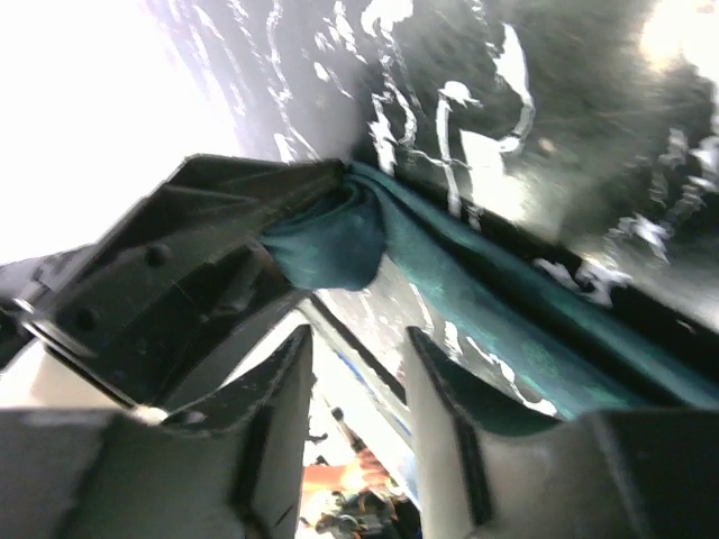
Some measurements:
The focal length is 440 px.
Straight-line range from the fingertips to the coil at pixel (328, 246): 1.6 inches.
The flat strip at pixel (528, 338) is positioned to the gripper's right.
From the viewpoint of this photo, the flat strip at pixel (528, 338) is 5.3 inches away.
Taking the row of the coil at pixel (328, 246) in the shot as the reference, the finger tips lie below it.
